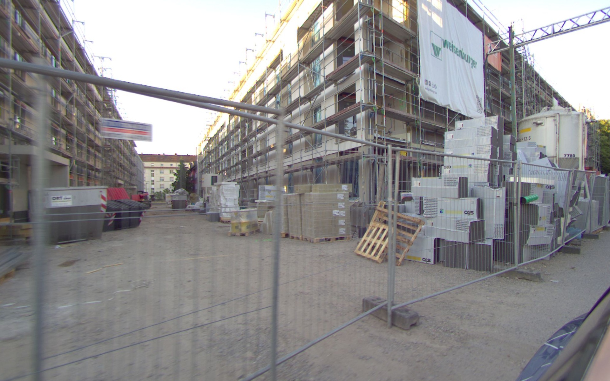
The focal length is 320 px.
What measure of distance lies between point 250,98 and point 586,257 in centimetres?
856

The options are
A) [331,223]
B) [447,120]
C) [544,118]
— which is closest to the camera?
[331,223]

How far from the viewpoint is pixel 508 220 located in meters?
6.57

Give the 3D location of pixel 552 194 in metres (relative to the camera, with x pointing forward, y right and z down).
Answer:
(6.95, 5.55, 0.15)

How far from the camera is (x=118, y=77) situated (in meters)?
1.40

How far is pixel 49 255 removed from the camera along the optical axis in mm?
7849

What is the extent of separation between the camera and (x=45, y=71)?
49.8 inches

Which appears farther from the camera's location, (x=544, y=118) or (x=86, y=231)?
(x=544, y=118)

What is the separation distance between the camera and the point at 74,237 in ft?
34.4

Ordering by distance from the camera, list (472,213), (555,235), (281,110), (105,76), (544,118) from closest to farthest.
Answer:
(105,76) → (281,110) → (472,213) → (555,235) → (544,118)

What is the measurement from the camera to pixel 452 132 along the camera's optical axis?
7.55m

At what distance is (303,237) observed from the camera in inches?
370

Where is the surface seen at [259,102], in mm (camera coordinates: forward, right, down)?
(1815, -237, -470)

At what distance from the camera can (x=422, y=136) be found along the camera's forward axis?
15.4m

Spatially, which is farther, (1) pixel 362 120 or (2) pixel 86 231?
(1) pixel 362 120

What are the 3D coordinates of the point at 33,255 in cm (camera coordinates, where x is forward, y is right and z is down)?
(800, -679, 166)

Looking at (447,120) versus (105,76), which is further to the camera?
(447,120)

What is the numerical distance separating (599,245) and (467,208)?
5.15 meters

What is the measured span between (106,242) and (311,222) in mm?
6489

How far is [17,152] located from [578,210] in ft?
63.2

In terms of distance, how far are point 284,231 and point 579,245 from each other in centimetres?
802

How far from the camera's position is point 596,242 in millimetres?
8867

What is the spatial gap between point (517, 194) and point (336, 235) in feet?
14.5
